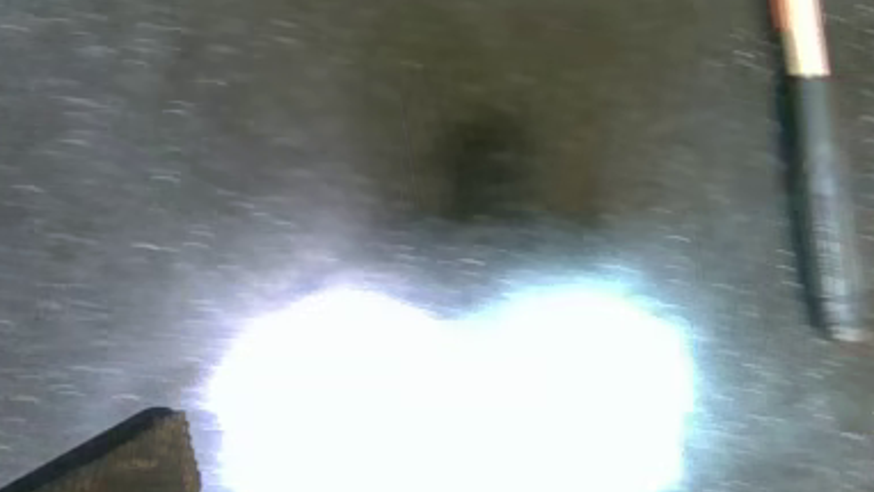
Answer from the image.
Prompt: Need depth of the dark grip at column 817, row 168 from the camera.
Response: 224 mm

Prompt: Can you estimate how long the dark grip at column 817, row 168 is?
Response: 79 mm

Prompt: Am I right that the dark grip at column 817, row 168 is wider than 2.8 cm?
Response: no

